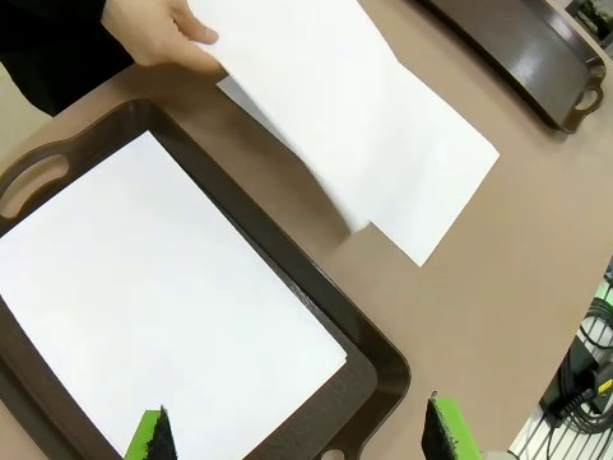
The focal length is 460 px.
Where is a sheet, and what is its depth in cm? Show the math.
Location: (149, 306)
Edge pixels: (71, 393), (243, 239)
Span in pixels = sqrt((243 - 71)^2 + (393 - 239)^2) = 231 px
Physical span: about 21.3 cm
Distance = focal length * physical span / span in pixels = 460 * 21.3 / 231 = 42.4 cm
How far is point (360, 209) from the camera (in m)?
0.431
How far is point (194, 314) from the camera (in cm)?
40.8
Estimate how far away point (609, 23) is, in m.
2.200
